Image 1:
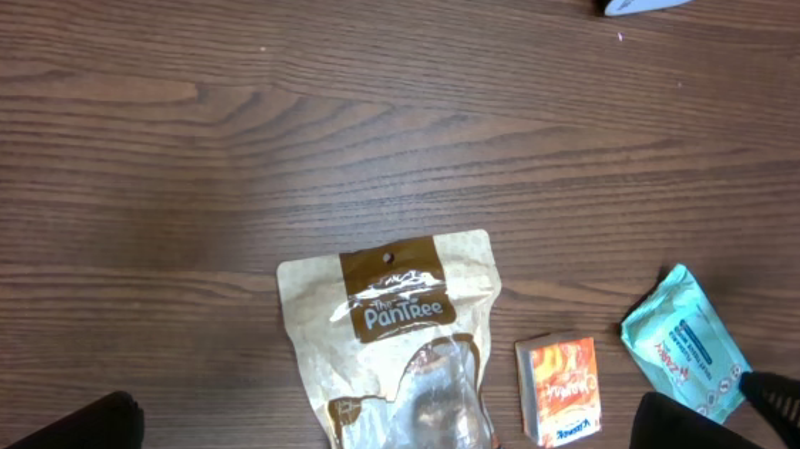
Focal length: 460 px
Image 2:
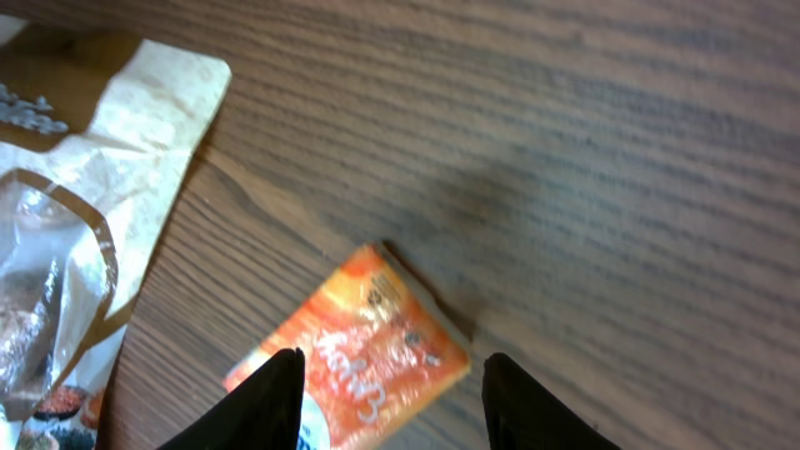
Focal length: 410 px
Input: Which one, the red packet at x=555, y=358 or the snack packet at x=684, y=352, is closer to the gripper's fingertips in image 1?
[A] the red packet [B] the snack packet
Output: A
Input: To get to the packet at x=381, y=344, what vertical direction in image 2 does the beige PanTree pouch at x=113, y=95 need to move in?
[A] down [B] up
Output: A
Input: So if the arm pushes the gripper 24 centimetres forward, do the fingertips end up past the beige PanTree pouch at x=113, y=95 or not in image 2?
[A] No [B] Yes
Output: B
